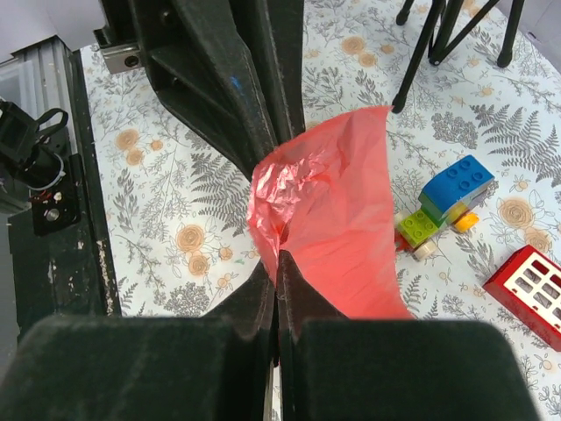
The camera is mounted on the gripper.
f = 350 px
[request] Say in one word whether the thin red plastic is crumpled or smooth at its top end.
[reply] Crumpled
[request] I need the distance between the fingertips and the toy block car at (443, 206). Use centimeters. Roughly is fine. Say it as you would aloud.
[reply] twenty-four centimetres
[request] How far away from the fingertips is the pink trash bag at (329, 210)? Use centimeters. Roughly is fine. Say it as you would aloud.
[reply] three centimetres
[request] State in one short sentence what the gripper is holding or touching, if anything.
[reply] The gripper is holding a thin, pinkish-red plastic bag.
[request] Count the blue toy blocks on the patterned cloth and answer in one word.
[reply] One
